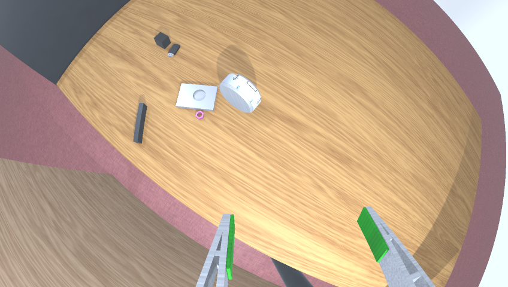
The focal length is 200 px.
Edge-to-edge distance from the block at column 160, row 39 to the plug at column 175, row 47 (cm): 1.4 centimetres
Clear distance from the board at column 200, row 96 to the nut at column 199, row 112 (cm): 0.4 centimetres
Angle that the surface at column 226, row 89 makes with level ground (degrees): 89 deg
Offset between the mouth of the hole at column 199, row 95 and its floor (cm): 0.6 centimetres
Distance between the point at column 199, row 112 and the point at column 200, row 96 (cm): 3.9 centimetres
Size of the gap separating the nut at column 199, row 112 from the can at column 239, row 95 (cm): 5.4 centimetres
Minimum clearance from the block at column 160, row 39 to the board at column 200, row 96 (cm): 12.6 centimetres
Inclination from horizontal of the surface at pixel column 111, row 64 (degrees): 0 deg
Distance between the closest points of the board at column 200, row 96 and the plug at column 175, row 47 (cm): 8.6 centimetres
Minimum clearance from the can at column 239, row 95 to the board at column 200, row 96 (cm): 1.8 centimetres
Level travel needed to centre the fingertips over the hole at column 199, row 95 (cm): 23.5 centimetres
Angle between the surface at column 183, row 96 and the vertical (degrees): 90 deg
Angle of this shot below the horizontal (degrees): 78 deg
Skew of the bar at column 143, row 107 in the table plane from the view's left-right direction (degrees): 89 deg
